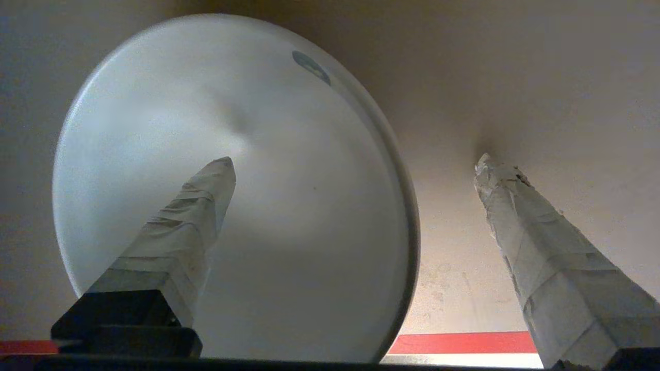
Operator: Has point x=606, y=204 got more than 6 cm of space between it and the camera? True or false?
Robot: true
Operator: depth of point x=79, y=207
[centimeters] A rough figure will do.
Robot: About 12 cm from the camera.
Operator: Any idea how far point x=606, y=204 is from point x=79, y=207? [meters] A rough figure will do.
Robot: Approximately 0.19 m.
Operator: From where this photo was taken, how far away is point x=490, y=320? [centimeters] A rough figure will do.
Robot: Its depth is about 14 cm.
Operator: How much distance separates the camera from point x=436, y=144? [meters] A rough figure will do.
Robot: About 0.13 m.
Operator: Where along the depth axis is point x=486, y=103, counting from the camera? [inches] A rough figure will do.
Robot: About 5 in from the camera.
